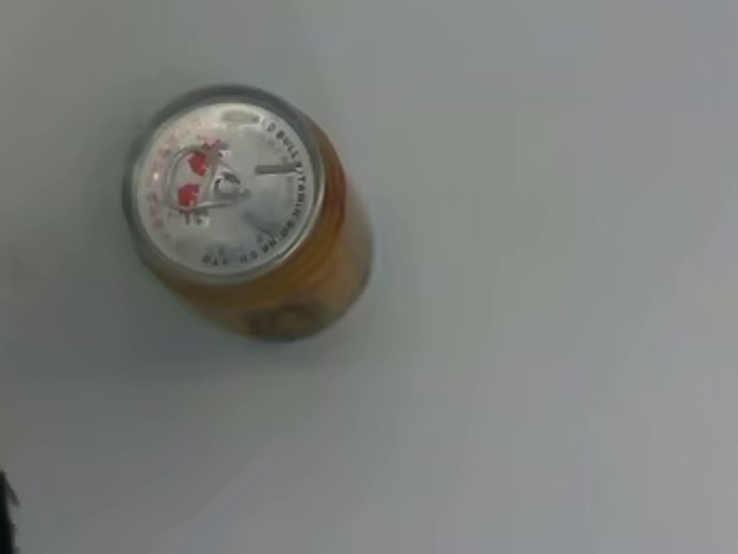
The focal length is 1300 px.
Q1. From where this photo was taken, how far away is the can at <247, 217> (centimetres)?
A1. Around 37.3 cm.

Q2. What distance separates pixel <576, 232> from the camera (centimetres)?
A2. I'd estimate 44.9 cm.

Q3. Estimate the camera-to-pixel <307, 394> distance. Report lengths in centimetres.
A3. Somewhere near 44.7 cm.

